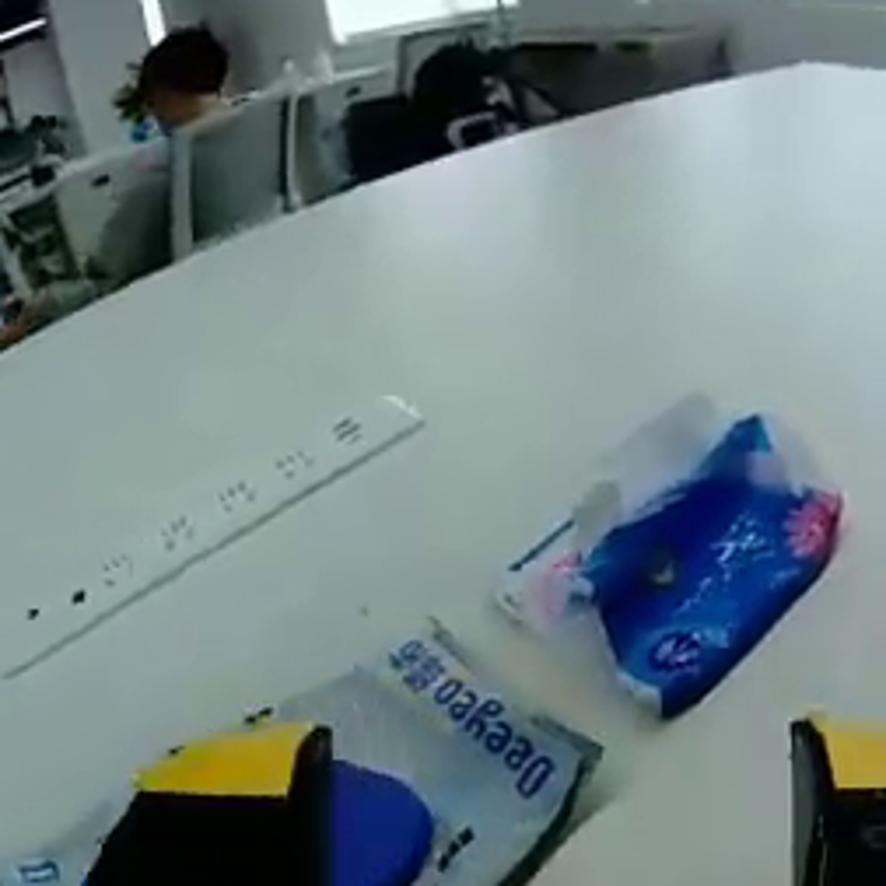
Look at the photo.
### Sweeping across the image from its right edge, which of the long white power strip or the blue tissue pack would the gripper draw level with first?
the blue tissue pack

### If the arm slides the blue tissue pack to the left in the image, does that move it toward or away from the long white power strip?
toward

